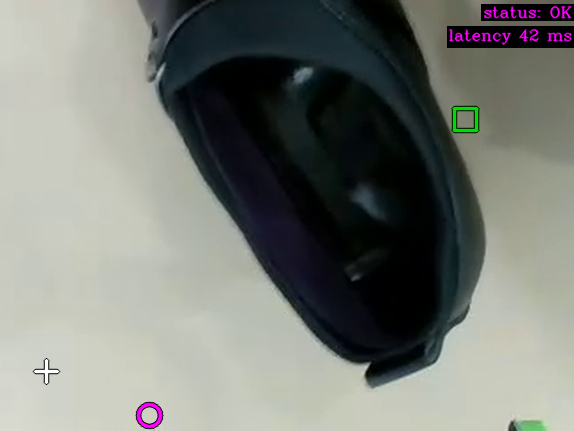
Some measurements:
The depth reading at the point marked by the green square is 24 centimetres.
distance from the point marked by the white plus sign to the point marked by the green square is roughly 29 centimetres
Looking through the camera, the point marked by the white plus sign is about 37 centimetres away.
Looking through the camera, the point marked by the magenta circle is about 36 centimetres away.
